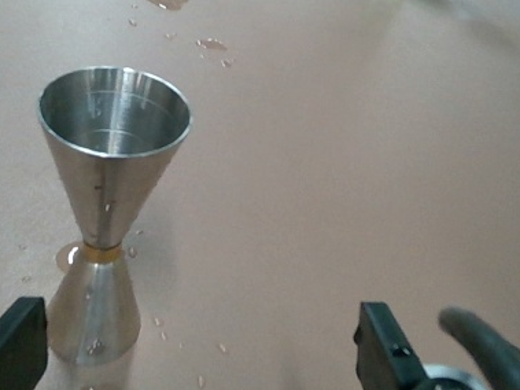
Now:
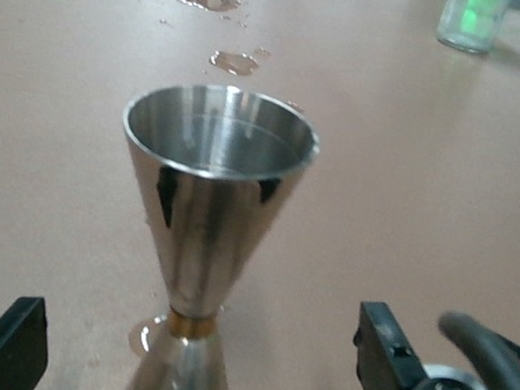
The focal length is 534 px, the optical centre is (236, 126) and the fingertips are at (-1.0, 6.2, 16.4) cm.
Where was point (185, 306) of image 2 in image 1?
[92, 240]
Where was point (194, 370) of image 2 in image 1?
[103, 285]
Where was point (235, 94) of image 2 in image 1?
[130, 73]
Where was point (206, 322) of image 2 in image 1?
[112, 250]
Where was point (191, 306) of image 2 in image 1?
[97, 240]
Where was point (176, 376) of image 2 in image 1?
[90, 290]
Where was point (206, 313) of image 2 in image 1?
[111, 245]
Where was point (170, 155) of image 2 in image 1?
[79, 125]
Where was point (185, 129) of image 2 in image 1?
[90, 103]
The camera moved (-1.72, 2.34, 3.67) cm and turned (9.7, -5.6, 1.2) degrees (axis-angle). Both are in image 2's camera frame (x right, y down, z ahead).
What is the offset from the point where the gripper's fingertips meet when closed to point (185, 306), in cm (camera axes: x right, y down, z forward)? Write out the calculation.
Match in image 1: (92, 240)
Lens distortion: small
With the camera's turn undone = (92, 240) rotated by (-9.7, 5.6, -1.2) degrees = (144, 338)
Parallax in x = 144 − 185 = -41 px
Pixels from centre = 144 − 236 = -92 px
Depth = (focal length × move right − pixels from centre × move ahead) ÷ parallax = (534 × (-1.72) − (-92) × 3.67) ÷ (-41) = (-918.48 − (-337.64)) ÷ (-41) = -580.84 ÷ (-41) = 14.2 cm
Right of the camera = (x − centre x) × depth ÷ focal length = (185 − 236) × 14.2 ÷ 534 = -1.4 cm
Down from the camera = (y − centre y) × depth ÷ focal length = (306 − 126) × 14.2 ÷ 534 = 4.8 cm
From the fingertips = (right, down, depth) − fingertips = (-1.4, 4.8, 14.2) − (-1.0, 6.2, 16.4) = (-0.4, -1.4, -2.2) cm
Between the fingers? maybe
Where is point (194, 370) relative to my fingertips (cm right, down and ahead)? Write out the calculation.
Match in image 1: (103, 285)
Lens distortion: small
With the camera's turn undone = (103, 285) rotated by (-9.7, 5.6, -1.2) degrees = (155, 388)
Parallax in x = 155 − 194 = -39 px
Pixels from centre = 155 − 236 = -81 px
Depth = (focal length × move right − pixels from centre × move ahead) ÷ parallax = (534 × (-1.72) − (-81) × 3.67) ÷ (-39) = (-918.48 − (-297.27)) ÷ (-39) = -621.21 ÷ (-39) = 15.9 cm
Right of the camera = (x − centre x) × depth ÷ focal length = (194 − 236) × 15.9 ÷ 534 = -1.3 cm
Down from the camera = (y − centre y) × depth ÷ focal length = (370 − 126) × 15.9 ÷ 534 = 7.3 cm
From the fingertips = (right, down, depth) − fingertips = (-1.3, 7.3, 15.9) − (-1.0, 6.2, 16.4) = (-0.3, 1.1, -0.5) cm
Between the fingers? maybe
